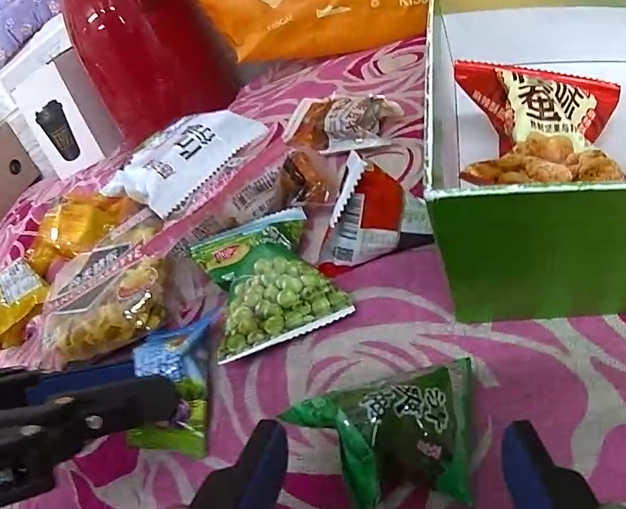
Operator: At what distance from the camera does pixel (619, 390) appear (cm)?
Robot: I'd estimate 11.5 cm.
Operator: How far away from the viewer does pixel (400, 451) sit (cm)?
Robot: It's 11.6 cm away.
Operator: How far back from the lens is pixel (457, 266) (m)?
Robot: That's 0.136 m.
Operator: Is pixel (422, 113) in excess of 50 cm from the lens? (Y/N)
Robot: N
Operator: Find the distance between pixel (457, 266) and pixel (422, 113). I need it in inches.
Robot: That's roughly 6.6 in.
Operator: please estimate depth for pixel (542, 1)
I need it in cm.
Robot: The depth is 22.3 cm.
